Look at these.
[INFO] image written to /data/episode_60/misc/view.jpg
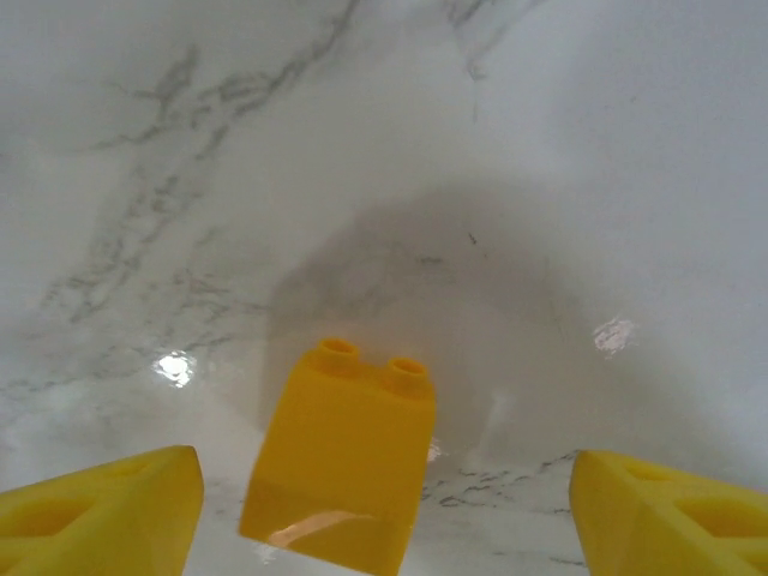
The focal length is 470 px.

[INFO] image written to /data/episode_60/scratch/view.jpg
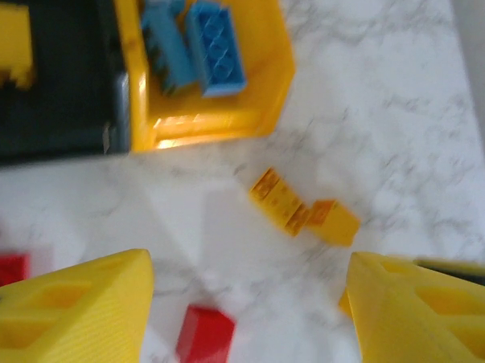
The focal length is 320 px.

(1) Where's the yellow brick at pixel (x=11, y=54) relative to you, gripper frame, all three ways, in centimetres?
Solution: left by 15.0 cm, up by 3.9 cm, forward by 13.3 cm
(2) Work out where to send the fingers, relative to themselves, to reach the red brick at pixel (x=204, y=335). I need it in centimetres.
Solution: left by 3.4 cm, down by 14.7 cm, forward by 7.1 cm
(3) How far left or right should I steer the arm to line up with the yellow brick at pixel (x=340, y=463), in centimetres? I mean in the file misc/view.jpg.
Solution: left by 0.9 cm
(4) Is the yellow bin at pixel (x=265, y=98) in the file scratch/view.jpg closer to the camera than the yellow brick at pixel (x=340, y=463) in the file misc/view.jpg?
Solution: no
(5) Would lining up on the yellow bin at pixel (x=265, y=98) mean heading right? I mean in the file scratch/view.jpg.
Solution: yes
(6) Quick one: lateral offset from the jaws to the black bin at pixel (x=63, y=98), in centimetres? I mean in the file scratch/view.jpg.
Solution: left by 14.0 cm
